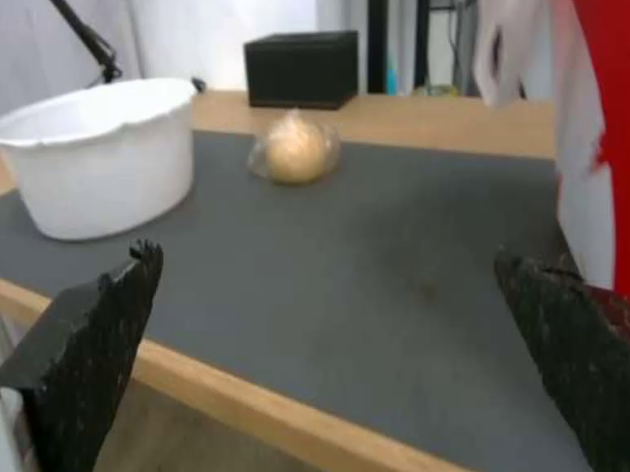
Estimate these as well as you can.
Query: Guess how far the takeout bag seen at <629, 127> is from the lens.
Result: 18.0 cm
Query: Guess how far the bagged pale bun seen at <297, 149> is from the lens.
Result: 49.0 cm
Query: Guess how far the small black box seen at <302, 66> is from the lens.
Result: 75.4 cm
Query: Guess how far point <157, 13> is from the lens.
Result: 100.8 cm
